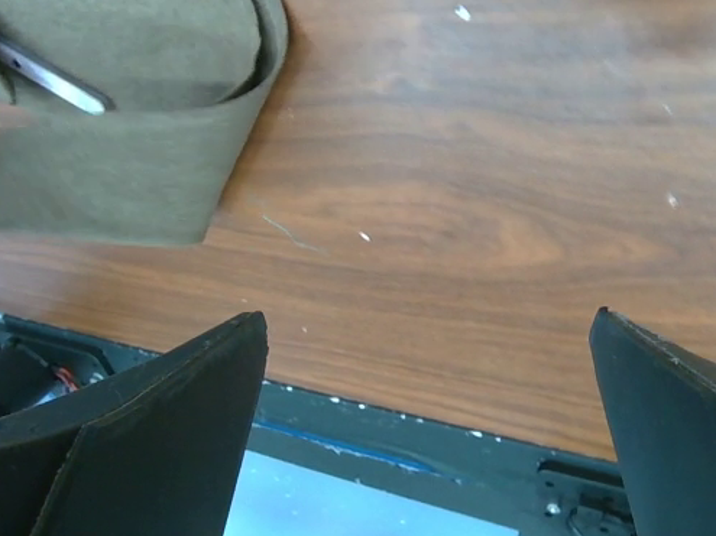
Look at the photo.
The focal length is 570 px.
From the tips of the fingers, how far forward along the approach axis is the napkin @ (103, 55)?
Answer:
About 201 mm
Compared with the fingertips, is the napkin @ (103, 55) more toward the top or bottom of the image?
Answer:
Top
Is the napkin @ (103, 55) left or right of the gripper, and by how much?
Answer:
Left: 181 mm
